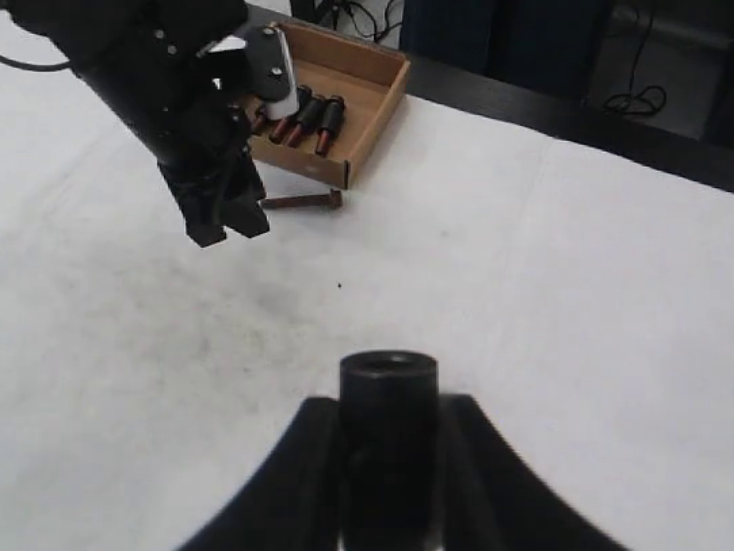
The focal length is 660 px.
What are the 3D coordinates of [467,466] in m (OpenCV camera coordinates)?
(0.014, 0.026, 0.091)

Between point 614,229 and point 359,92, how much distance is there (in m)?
0.29

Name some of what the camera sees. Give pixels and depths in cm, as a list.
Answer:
- upright black sleeve (386, 486): 10.8 cm

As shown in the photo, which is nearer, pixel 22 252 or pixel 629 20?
pixel 22 252

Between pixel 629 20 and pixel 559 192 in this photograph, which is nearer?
pixel 559 192

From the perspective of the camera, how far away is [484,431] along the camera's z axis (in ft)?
0.33

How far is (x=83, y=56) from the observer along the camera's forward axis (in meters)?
0.37

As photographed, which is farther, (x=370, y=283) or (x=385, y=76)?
(x=385, y=76)

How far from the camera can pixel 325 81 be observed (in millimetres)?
697

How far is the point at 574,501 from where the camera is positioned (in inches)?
18.73

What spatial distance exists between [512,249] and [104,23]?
37.2cm

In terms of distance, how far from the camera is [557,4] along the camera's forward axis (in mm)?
1212

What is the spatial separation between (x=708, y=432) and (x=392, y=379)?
1.583 feet

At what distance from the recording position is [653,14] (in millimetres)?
1893

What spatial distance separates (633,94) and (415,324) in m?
1.44

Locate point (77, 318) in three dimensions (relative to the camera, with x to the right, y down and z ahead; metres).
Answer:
(-0.233, 0.035, 0.547)

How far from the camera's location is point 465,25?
1.26 metres

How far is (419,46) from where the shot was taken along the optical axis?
52.55 inches
